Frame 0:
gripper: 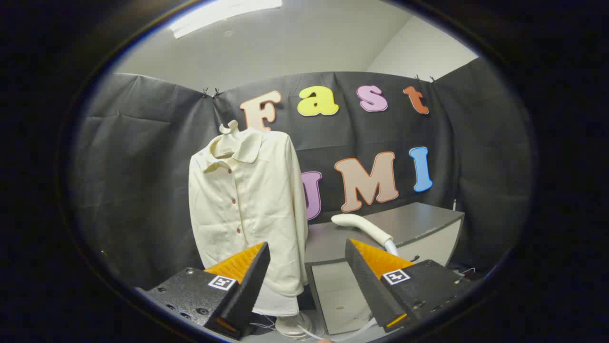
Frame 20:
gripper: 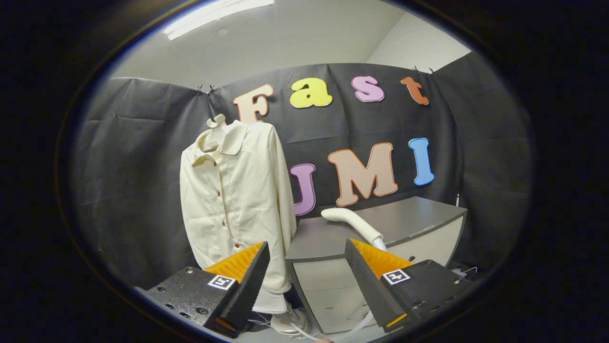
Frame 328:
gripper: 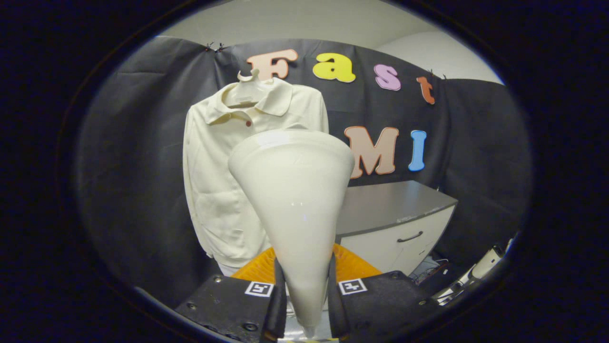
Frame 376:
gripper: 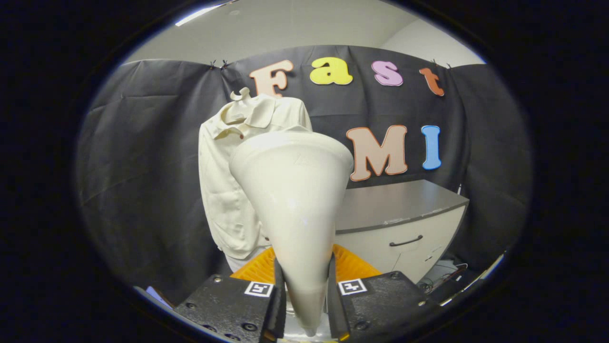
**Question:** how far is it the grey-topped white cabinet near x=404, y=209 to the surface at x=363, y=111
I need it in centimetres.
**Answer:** 54.8 cm

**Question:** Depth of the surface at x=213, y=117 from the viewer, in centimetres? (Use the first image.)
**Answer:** 78.2 cm

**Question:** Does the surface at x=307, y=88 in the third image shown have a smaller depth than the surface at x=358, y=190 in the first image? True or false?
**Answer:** True

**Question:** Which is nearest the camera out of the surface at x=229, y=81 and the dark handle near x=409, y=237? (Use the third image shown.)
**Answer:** The dark handle near x=409, y=237

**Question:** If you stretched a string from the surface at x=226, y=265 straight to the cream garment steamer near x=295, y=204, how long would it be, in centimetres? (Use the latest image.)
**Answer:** 84.5 cm

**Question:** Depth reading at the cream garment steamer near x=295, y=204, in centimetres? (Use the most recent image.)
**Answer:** 9.9 cm

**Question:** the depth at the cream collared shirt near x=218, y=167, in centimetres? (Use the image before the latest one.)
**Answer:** 33.3 cm

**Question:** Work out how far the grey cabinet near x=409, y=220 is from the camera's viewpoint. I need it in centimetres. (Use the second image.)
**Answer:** 35.6 cm

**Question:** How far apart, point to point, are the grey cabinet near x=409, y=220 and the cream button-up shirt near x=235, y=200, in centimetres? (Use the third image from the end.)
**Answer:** 49.2 cm

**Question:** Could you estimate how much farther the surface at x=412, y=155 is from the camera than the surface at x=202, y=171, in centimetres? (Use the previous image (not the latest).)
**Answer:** 43.6 cm

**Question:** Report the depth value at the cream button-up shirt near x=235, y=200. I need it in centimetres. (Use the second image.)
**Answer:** 37.4 cm

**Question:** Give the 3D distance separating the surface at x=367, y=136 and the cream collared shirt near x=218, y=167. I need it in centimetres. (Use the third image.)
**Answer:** 66.1 cm

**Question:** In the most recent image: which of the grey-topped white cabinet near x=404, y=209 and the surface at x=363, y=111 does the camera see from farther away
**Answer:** The surface at x=363, y=111

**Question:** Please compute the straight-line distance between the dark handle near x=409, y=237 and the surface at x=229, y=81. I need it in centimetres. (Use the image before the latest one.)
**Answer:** 108.8 cm

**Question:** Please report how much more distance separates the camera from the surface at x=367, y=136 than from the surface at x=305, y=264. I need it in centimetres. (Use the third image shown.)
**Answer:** 61.2 cm

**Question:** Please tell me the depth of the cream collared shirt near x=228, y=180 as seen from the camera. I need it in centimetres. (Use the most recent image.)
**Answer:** 42.5 cm

